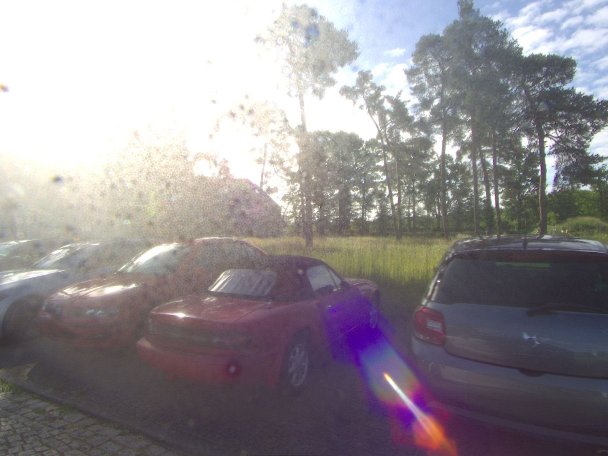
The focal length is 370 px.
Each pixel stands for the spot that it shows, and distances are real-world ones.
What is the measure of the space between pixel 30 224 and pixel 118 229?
14117 millimetres

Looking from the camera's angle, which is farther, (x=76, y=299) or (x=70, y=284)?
(x=70, y=284)

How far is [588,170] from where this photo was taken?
3808cm

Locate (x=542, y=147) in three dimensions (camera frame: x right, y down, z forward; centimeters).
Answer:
(2313, -750, 3758)

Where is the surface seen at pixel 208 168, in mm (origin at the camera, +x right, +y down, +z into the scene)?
(-3800, -2281, 14693)

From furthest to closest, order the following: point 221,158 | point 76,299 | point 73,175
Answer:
point 221,158, point 73,175, point 76,299

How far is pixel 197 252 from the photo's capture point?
579 centimetres

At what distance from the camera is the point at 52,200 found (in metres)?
30.2

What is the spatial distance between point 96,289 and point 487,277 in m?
4.49

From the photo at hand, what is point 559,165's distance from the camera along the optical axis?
40.8 meters

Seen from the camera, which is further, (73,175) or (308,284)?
(73,175)

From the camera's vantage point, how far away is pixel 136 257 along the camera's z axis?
6148 mm

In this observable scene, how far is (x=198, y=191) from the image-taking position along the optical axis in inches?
655

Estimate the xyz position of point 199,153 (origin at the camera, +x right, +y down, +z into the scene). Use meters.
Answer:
(-4.16, -2.84, 14.63)

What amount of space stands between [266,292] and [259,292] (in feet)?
0.68

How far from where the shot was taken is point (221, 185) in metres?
15.6

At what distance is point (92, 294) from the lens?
4590 mm

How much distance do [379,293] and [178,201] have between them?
39.7 ft

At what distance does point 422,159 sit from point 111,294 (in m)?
54.3

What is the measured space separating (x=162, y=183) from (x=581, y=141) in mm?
41628

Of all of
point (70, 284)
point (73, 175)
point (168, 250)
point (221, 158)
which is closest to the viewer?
point (70, 284)

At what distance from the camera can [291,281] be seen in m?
3.89

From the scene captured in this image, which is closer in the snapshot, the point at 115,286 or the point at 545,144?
the point at 115,286
